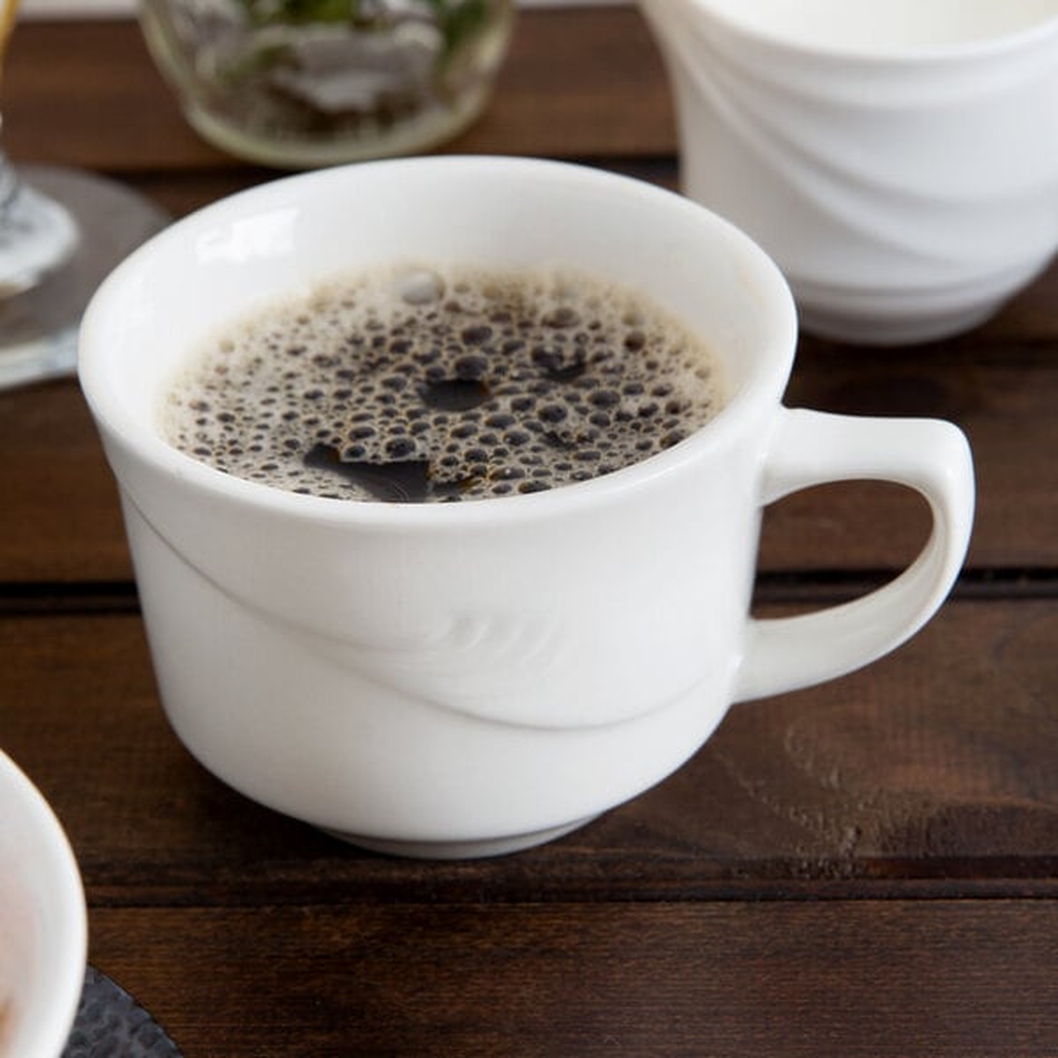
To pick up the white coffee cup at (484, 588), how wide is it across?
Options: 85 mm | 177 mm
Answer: 85 mm
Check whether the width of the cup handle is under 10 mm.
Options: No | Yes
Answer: No
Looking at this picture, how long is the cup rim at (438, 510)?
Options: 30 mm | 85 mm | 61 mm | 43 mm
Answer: 85 mm
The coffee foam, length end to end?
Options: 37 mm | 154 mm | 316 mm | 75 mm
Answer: 75 mm
